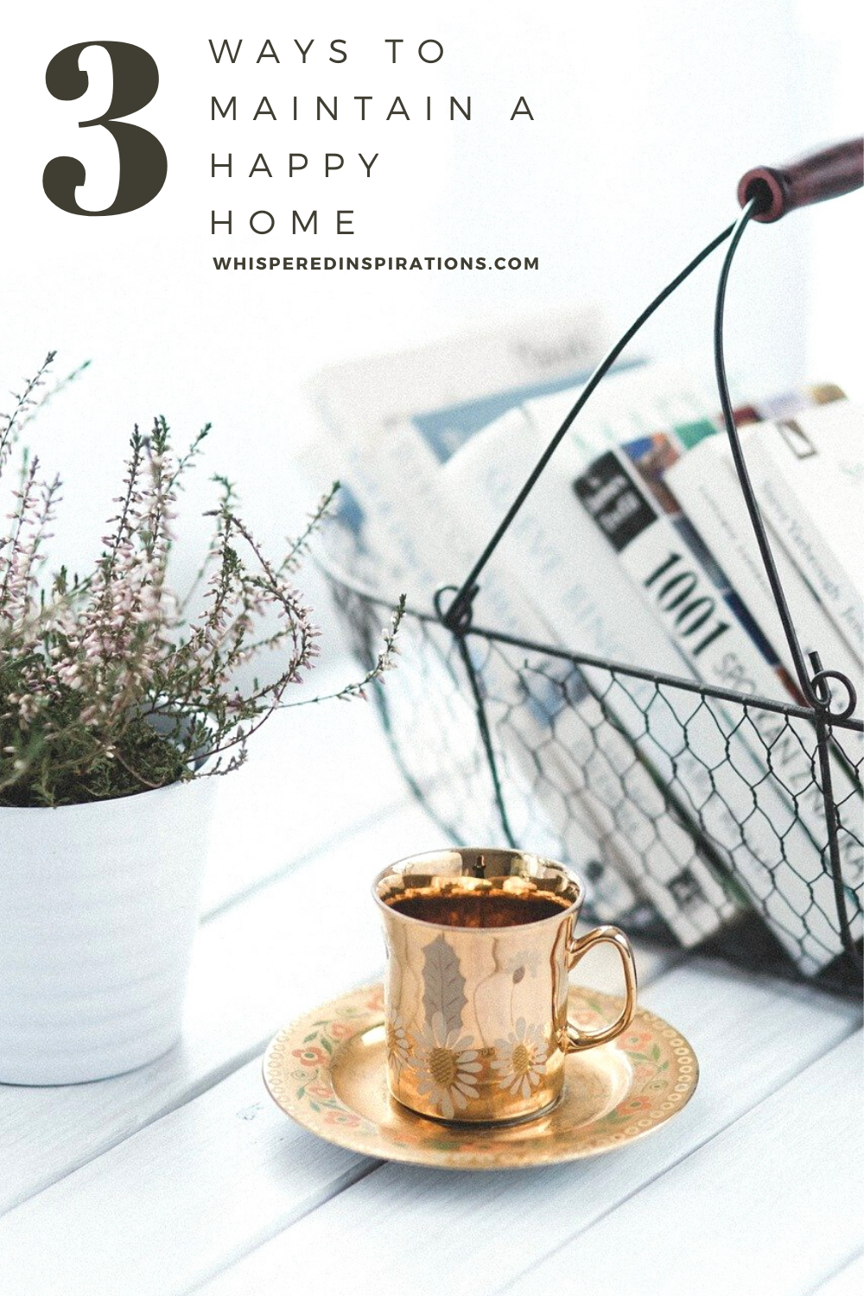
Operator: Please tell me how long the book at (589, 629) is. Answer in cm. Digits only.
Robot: 18.6
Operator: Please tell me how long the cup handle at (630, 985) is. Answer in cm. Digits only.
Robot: 3.5
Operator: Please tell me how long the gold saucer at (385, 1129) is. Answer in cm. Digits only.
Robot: 12.3
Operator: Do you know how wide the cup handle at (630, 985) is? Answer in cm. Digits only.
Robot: 2.0
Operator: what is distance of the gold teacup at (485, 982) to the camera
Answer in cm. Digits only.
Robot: 61.1
